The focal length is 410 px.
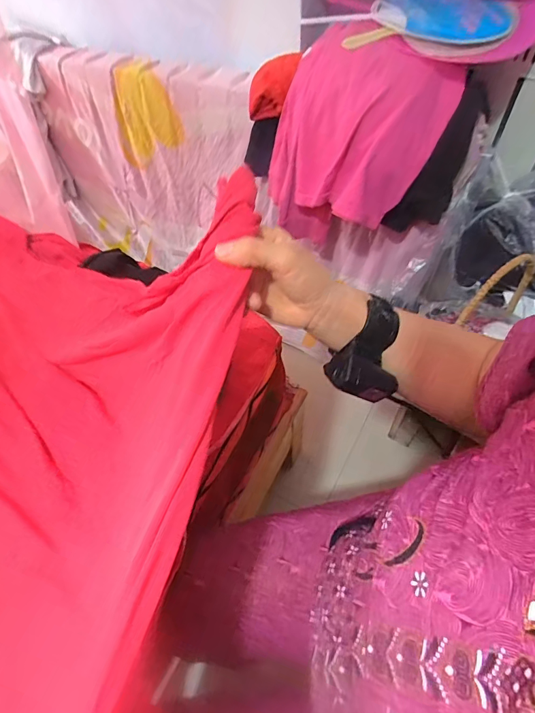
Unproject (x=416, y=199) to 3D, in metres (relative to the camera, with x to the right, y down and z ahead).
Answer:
(0.249, -0.263, 0.693)

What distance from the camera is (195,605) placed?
481mm

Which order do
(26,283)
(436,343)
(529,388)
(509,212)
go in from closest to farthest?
(529,388)
(436,343)
(26,283)
(509,212)

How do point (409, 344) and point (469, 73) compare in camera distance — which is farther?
point (469, 73)

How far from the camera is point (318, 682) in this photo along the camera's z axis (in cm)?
37.8

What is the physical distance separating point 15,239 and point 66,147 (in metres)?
0.643

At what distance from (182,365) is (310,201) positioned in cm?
47.3

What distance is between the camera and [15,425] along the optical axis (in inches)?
17.84

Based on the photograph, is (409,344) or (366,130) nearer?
(409,344)

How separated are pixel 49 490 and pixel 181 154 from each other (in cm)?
78.3

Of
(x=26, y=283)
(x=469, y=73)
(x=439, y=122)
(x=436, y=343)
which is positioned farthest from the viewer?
(x=439, y=122)

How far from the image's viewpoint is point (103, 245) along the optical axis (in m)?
1.331

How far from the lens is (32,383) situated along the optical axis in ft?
1.487

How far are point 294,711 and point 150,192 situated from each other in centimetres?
107.3

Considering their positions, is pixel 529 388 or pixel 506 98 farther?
pixel 506 98

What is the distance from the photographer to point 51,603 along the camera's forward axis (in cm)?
36.3

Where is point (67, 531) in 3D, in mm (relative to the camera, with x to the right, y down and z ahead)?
(-196, 171, 405)

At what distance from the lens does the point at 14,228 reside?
24.20 inches

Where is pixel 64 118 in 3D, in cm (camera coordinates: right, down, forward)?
(-50.3, -58.9, 102.4)

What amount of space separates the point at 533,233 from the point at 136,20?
111.2 cm

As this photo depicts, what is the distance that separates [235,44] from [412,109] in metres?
0.609

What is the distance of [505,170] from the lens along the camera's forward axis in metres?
0.768

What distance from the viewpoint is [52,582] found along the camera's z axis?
37.7cm
